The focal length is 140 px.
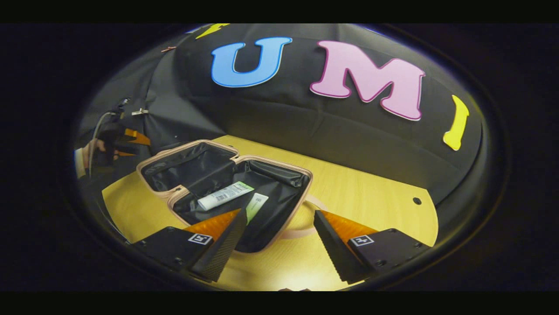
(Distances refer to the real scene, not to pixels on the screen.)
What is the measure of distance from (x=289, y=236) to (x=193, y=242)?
0.747 ft

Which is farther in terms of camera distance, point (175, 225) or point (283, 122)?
point (283, 122)

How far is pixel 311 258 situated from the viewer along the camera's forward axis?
208mm

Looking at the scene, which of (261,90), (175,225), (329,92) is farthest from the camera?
(261,90)

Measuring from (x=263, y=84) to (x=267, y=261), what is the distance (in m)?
0.550

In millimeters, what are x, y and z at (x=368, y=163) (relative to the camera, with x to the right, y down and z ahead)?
(340, 13, 459)

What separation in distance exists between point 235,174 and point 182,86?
56.8cm

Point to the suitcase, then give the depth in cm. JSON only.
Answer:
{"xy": [279, 173], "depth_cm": 38.2}

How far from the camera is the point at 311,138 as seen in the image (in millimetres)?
491

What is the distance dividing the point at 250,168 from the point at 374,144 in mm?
423

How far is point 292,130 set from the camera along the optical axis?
495mm

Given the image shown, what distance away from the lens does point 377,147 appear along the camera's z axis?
39.9 cm

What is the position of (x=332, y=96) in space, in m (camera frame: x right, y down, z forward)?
(0.156, -0.216, 0.356)

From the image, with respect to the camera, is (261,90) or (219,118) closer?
(261,90)

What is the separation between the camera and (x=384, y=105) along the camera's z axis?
11.73 inches

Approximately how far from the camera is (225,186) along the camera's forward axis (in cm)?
34.2

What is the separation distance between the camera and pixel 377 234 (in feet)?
0.230

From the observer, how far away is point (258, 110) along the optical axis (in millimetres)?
483
